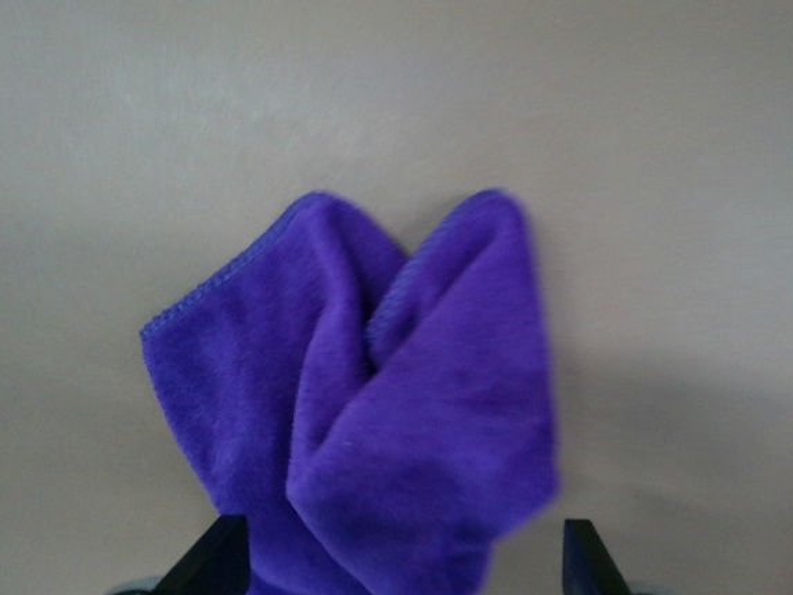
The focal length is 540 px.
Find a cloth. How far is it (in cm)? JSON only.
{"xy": [352, 388], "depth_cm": 18.3}
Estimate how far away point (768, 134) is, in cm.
19.9
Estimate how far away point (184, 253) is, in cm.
21.1
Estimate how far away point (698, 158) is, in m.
0.201
